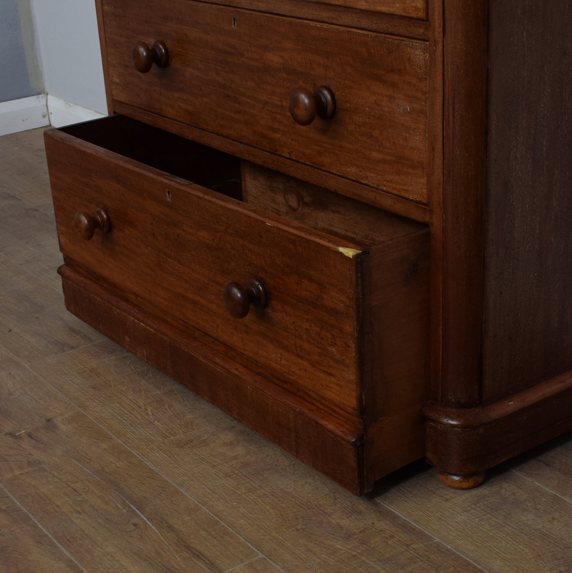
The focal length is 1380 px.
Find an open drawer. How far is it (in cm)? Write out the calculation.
Pixel: (251, 264)
Edge pixels: (48, 153), (426, 362)
Size in the image = sqrt((426 - 48)^2 + (362 - 153)^2) = 432 px
True size ≈ 84.0 cm
Depth = focal length * true size / size in the image = 1380 * 84.0 / 432 = 268.3 cm
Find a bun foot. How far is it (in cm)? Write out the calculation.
Pixel: (462, 480)
Edge pixels: (439, 478), (483, 480)
Size in the image = sqrt((483 - 439)^2 + (480 - 478)^2) = 44 px
True size ≈ 8.4 cm
Depth = focal length * true size / size in the image = 1380 * 8.4 / 44 = 263.5 cm
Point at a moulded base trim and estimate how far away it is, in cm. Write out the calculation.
Pixel: (223, 381)
Edge pixels: (57, 272), (362, 468)
Size in the image = sqrt((362 - 57)^2 + (468 - 272)^2) = 363 px
True size ≈ 73.4 cm
Depth = focal length * true size / size in the image = 1380 * 73.4 / 363 = 279.0 cm
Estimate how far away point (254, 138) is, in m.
2.786
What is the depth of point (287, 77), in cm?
263.2
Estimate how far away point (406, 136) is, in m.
2.409
